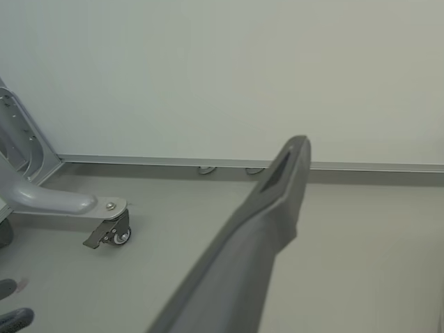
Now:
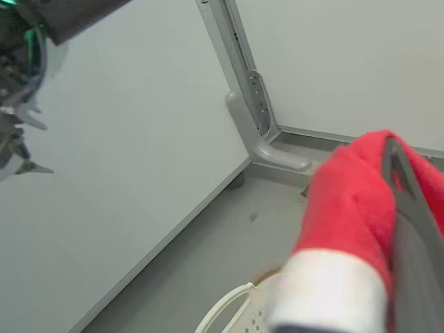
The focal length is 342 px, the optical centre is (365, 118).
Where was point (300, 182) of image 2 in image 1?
[88, 226]
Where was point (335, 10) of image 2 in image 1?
[89, 0]
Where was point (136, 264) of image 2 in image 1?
out of view
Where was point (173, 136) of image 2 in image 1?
out of view
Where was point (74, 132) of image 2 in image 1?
out of view
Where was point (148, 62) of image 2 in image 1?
out of view
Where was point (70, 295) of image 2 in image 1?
out of view
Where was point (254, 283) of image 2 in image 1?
out of view
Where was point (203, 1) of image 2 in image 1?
out of view
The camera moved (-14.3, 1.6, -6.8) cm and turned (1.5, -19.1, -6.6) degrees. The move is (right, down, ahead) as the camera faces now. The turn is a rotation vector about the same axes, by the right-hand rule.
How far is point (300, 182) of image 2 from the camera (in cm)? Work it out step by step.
Match in image 1: (88, 226)
Lens distortion: too large to triangulate
Depth: about 83.9 cm
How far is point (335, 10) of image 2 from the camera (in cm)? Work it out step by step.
Match in image 1: (89, 0)
Lens distortion: too large to triangulate
Depth: about 66.0 cm
